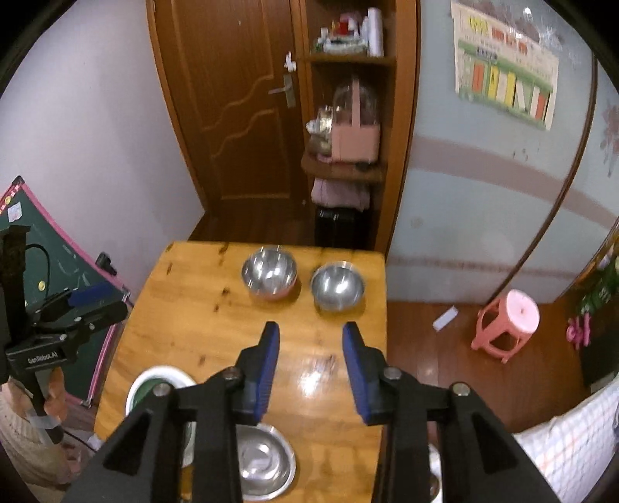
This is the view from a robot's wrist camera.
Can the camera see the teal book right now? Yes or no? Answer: No.
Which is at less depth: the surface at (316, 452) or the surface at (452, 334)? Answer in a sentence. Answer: The surface at (316, 452) is closest.
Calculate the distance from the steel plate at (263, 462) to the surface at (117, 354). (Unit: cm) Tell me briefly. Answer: Roughly 46.8cm in a straight line.
